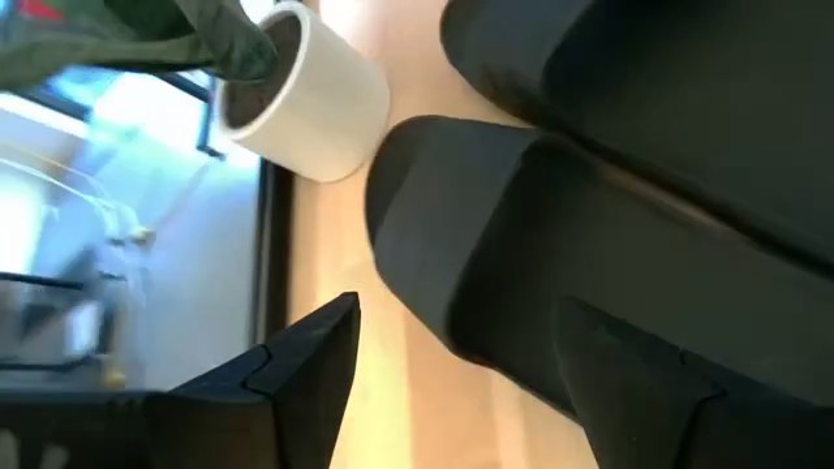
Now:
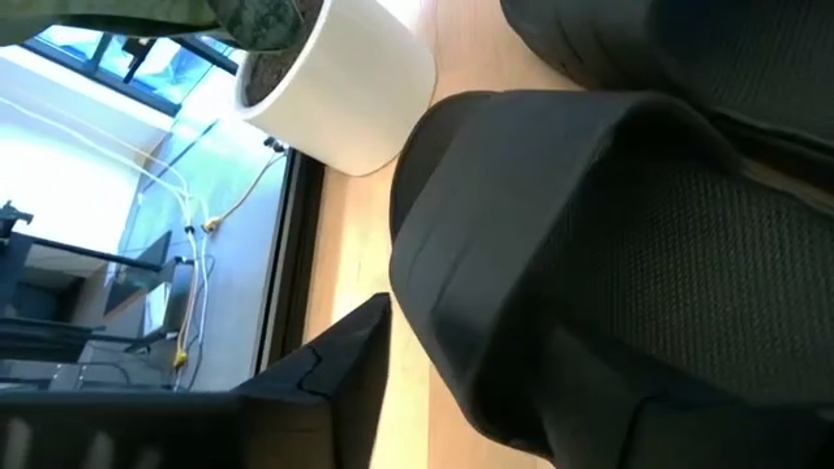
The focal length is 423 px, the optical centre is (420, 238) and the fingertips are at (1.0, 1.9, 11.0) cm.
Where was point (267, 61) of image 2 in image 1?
[247, 89]
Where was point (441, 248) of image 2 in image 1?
[410, 247]
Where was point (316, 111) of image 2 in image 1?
[296, 132]
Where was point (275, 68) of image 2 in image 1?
[255, 95]
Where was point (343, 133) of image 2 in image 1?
[315, 148]
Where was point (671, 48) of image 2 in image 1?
[562, 96]
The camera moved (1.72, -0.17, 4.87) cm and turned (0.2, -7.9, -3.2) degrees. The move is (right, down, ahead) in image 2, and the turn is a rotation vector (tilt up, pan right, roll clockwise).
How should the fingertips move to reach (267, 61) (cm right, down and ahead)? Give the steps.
Match in image 1: (247, 89)
Lens distortion: small
With the camera's turn undone = (247, 89) rotated by (-0.2, 7.9, 3.2) degrees = (320, 90)
Disparity in x = 320 - 267 = 53 px
Pixels from centre = 320 - 420 = -100 px
Depth = (focal length * move right - pixels from centre * move ahead) / disparity = (423 * 1.72 - (-100) * 4.87) / 53 = (727.56 - (-487)) / 53 = 1214.56 / 53 = 22.9 cm
Right of the camera = (x - centre x) * depth / focal length = (267 - 420) * 22.9 / 423 = -8.3 cm
Down from the camera = (y - centre y) * depth / focal length = (61 - 238) * 22.9 / 423 = -9.6 cm
From the fingertips = (right, down, depth) - fingertips = (-8.3, -9.6, 22.9) - (1.0, 1.9, 11.0) = (-9.3, -11.5, 11.9) cm
Between the fingers? no
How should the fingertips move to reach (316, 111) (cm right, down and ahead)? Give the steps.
Match in image 1: (296, 132)
Lens distortion: small
With the camera's turn undone = (296, 132) rotated by (-0.2, 7.9, 3.2) degrees = (363, 132)
Disparity in x = 363 - 316 = 47 px
Pixels from centre = 363 - 420 = -57 px
Depth = (focal length * move right - pixels from centre * move ahead) / disparity = (423 * 1.72 - (-57) * 4.87) / 47 = (727.56 - (-277.59)) / 47 = 1005.15 / 47 = 21.4 cm
Right of the camera = (x - centre x) * depth / focal length = (316 - 420) * 21.4 / 423 = -5.3 cm
Down from the camera = (y - centre y) * depth / focal length = (111 - 238) * 21.4 / 423 = -6.4 cm
From the fingertips = (right, down, depth) - fingertips = (-5.3, -6.4, 21.4) - (1.0, 1.9, 11.0) = (-6.3, -8.3, 10.4) cm
Between the fingers? no
